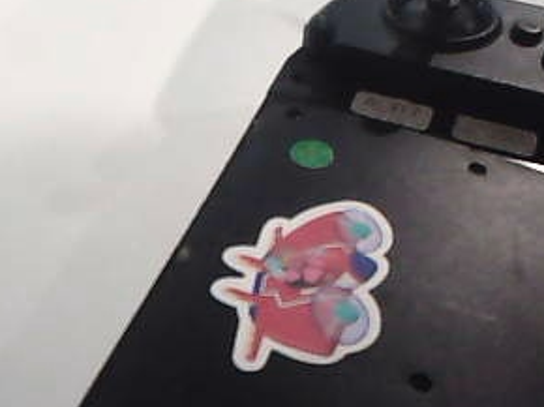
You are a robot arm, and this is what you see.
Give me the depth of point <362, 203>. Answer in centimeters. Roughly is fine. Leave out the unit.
19

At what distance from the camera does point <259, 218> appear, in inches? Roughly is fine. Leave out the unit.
7

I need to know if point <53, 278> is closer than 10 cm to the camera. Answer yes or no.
No

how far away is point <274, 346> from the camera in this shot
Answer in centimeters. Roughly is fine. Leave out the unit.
16

